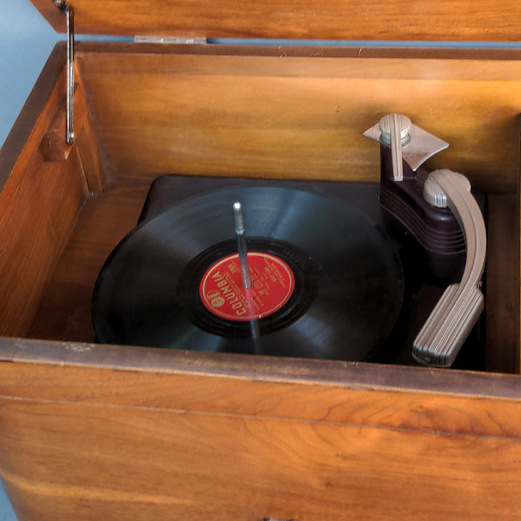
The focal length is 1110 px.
- Which is the more faraway one, the record changer arm located at (461, 293) or the black record located at (275, 234)?
- The black record
- How far is the turntable located at (304, 266) from where the picture was taken in centimetres?
- 92.3 cm
- I'd like to know the distance between the record changer arm located at (461, 293) and the turntable located at (304, 266). Give it in centimetres.
- 15.1 cm
- Distance of the red record label located at (240, 298) relative to the black record located at (275, 234) in centimetres?
- 7.4 cm
